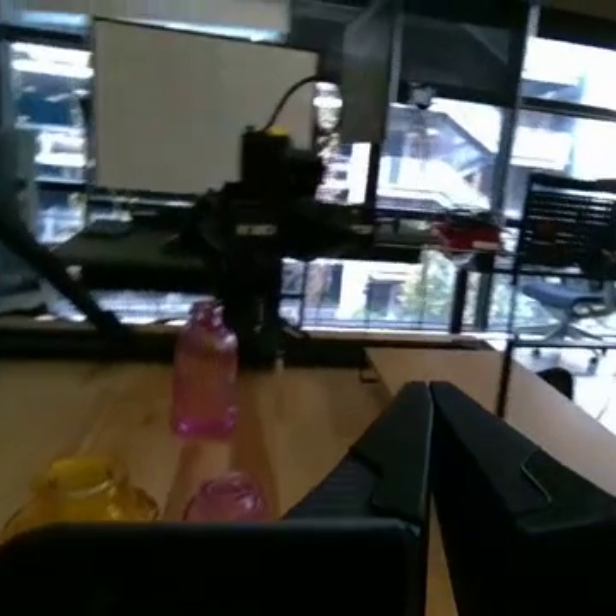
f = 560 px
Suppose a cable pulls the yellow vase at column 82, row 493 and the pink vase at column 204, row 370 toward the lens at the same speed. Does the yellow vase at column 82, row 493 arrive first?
yes
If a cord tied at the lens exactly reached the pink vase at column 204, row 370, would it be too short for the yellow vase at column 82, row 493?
no
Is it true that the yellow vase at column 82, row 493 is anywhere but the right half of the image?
yes
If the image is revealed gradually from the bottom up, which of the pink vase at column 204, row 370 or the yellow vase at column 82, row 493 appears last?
the pink vase
